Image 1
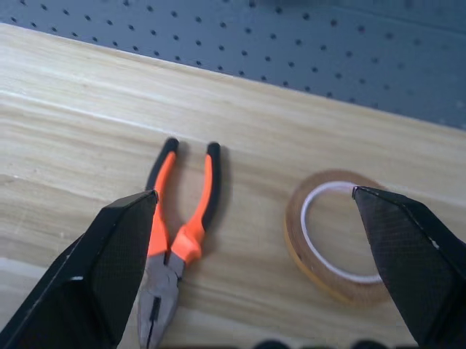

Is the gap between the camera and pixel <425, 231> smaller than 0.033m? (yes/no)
no
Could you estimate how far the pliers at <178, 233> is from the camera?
The depth is 0.193m.
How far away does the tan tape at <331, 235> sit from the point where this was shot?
The camera is 0.224m from the tan tape at <331, 235>.
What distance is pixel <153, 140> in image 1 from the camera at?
It's 0.255m away.
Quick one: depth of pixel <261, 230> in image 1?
Close to 0.221m.
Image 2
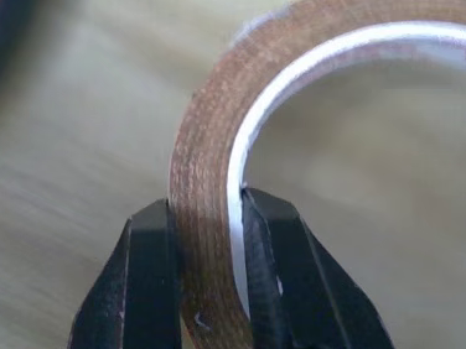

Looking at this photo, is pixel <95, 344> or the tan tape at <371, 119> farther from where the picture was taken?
The tan tape at <371, 119> is further.
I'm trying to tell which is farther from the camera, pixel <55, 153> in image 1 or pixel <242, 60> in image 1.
Pixel <242, 60> in image 1 sits farther back.
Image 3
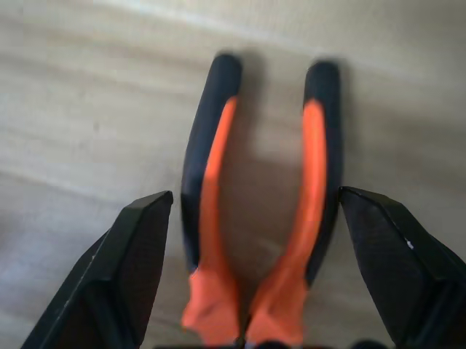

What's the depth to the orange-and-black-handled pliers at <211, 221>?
Looks like 0.098m.
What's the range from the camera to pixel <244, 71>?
I'd estimate 0.114m.
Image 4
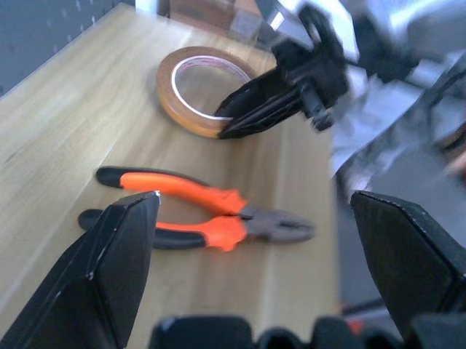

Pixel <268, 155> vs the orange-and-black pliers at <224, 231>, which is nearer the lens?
The closer one is the orange-and-black pliers at <224, 231>.
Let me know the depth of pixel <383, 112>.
0.771m.
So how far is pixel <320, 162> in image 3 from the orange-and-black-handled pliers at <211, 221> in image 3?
That's roughly 0.042m.
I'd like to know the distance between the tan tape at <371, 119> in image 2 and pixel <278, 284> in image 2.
Around 0.072m, point to point.
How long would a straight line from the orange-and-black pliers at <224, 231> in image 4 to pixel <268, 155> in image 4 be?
It comes to 0.103m.
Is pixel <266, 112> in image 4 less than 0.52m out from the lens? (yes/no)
yes
